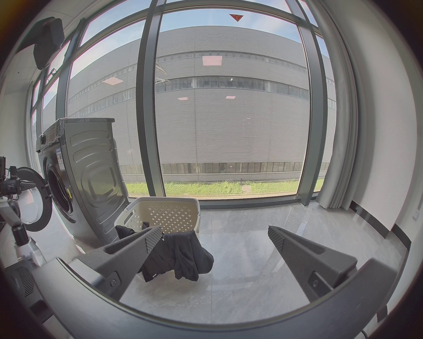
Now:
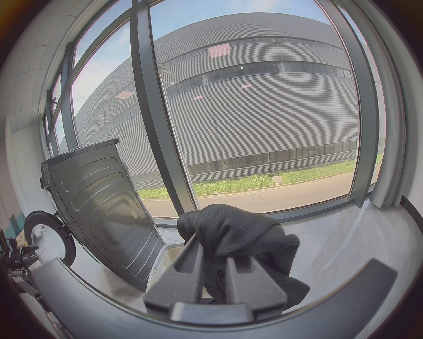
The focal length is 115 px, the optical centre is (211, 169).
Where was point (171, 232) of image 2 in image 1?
hidden
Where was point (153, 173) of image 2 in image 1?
[131, 157]
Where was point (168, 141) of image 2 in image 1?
[150, 132]
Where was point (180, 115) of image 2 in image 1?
[163, 114]
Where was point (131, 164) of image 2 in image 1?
hidden
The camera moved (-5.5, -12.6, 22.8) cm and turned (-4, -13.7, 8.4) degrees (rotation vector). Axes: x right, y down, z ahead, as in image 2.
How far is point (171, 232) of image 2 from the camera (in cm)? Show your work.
In image 1: hidden, so can't triangulate
Depth ≈ 90.6 cm
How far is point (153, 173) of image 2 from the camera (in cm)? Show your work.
In image 1: (131, 157)
Lens distortion: too large to triangulate
Depth ≈ 87.5 cm
